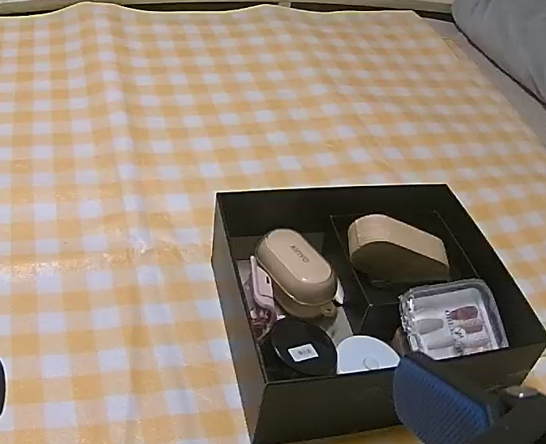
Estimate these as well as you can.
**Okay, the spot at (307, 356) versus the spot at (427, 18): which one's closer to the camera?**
The spot at (307, 356)

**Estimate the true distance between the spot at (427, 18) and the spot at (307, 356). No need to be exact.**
29 inches

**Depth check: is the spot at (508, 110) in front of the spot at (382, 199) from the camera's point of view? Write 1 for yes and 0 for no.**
0

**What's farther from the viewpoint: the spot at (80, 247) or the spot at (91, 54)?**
The spot at (91, 54)

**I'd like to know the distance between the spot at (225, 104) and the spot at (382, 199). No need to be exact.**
9 inches

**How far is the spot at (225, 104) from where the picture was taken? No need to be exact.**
25 inches

